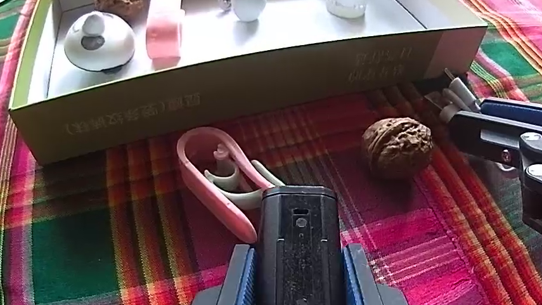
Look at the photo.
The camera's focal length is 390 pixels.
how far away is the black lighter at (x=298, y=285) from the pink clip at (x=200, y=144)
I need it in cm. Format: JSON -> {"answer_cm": 7.2}
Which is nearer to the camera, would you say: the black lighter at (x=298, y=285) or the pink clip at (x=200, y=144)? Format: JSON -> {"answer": "black lighter"}
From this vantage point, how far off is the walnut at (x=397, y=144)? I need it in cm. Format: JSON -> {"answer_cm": 15.0}
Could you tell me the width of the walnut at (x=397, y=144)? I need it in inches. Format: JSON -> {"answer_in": 1.1}
